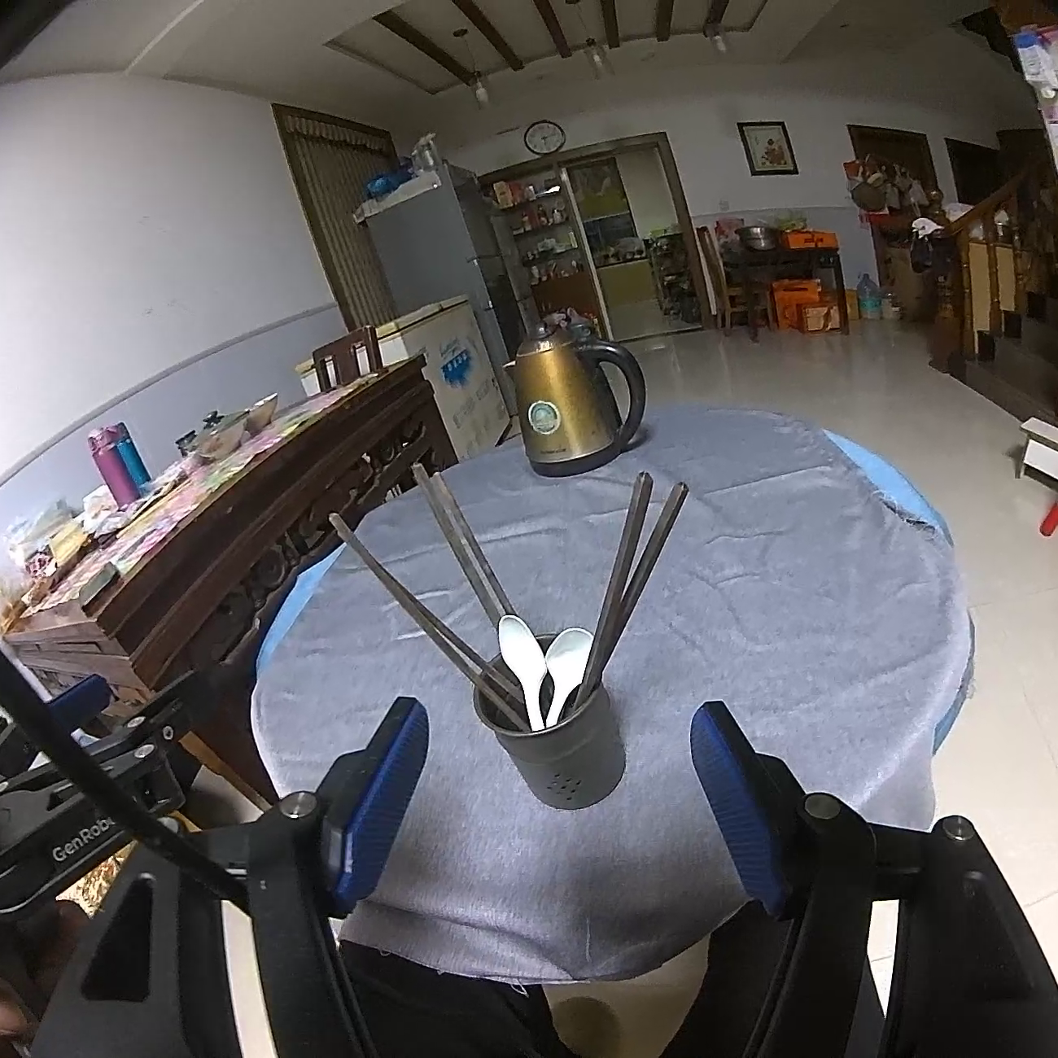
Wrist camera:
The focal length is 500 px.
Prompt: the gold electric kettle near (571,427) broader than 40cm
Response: No.

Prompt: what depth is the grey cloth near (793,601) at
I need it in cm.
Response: Somewhere near 42.3cm.

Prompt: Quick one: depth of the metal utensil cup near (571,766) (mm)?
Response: That's 291mm.

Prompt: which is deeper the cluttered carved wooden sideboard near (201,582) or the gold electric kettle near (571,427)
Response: The more distant is the gold electric kettle.

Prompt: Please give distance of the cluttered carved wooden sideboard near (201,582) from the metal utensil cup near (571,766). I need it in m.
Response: roughly 0.541m

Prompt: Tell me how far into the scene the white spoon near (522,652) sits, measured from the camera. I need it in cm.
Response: Around 30.1cm.

